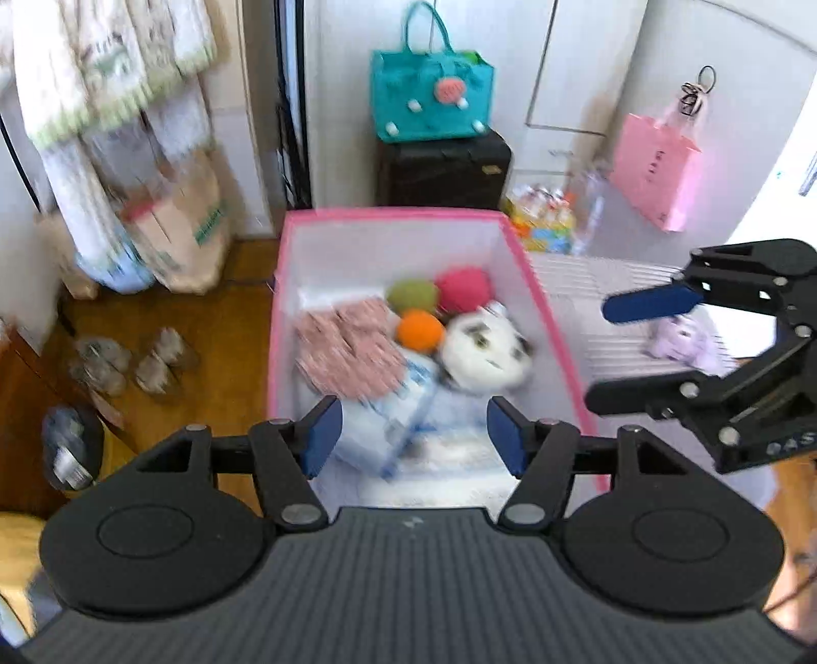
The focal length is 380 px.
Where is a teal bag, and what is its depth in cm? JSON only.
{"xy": [432, 100], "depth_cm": 79.7}
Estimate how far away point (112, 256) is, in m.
0.658
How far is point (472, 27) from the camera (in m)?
0.798
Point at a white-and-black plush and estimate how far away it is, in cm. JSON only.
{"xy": [484, 352], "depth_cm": 29.3}
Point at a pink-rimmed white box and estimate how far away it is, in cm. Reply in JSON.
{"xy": [286, 265], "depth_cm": 29.0}
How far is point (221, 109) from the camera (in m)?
0.928
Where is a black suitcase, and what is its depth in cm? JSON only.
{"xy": [444, 169], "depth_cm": 91.0}
